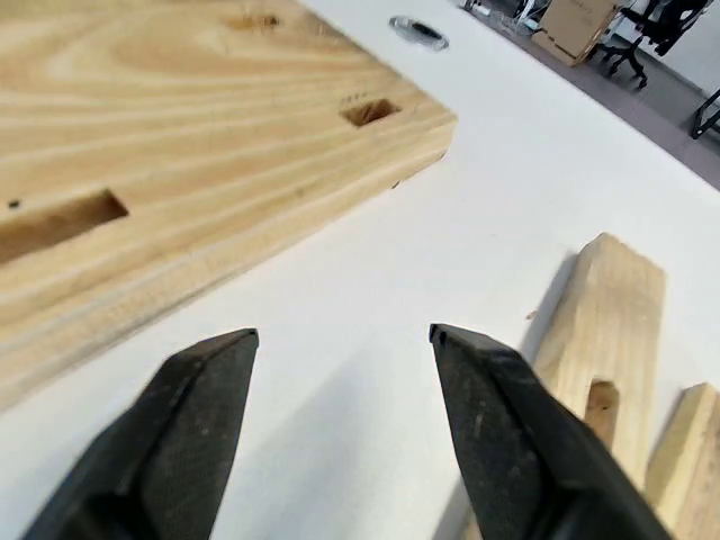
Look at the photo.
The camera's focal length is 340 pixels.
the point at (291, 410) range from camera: 11.7 cm.
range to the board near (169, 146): 14.0 cm.
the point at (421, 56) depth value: 29.5 cm.
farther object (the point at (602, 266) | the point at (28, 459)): The point at (602, 266).
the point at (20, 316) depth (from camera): 9.2 cm.
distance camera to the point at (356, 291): 14.9 cm.
